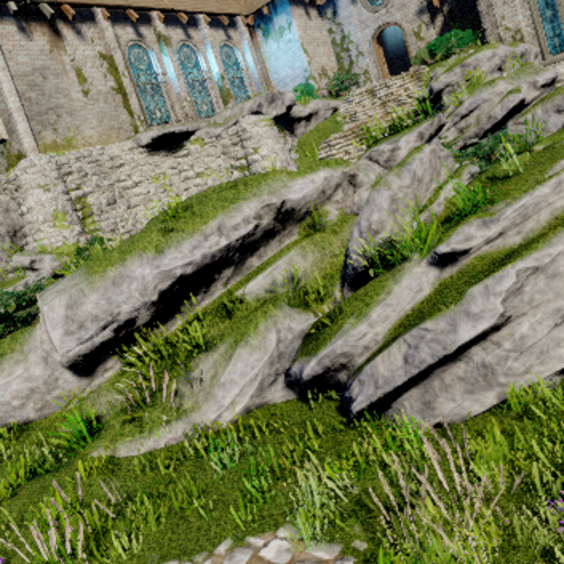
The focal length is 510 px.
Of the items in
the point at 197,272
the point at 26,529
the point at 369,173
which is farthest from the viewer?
the point at 369,173

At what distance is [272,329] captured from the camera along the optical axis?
8.91 metres

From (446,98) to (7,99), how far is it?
52.0 feet

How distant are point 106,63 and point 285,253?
1551cm

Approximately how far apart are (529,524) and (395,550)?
4.01ft

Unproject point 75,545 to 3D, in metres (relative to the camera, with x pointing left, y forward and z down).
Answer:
(2.57, 6.71, 3.24)

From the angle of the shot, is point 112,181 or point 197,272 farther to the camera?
point 112,181

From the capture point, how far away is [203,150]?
2087 cm

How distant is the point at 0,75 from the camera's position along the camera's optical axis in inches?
693

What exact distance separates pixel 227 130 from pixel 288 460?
16449 millimetres

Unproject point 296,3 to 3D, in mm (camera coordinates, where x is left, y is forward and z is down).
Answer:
(-769, 26585, -15264)

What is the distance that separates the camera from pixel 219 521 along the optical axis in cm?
655

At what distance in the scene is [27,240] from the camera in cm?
1770

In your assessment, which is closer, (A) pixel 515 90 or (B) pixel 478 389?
(B) pixel 478 389

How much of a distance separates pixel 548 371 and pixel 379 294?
7.69 ft

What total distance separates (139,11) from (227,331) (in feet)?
63.8

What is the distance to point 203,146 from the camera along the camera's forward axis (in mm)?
20862

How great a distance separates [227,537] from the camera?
6208 mm

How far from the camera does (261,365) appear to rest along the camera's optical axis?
28.5 ft

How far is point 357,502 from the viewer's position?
6.09 m

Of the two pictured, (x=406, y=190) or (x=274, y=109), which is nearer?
(x=406, y=190)

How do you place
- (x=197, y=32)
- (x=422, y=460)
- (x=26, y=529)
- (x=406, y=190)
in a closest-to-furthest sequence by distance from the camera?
(x=422, y=460), (x=26, y=529), (x=406, y=190), (x=197, y=32)

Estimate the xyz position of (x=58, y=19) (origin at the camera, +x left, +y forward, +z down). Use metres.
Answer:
(8.95, 19.47, -10.52)
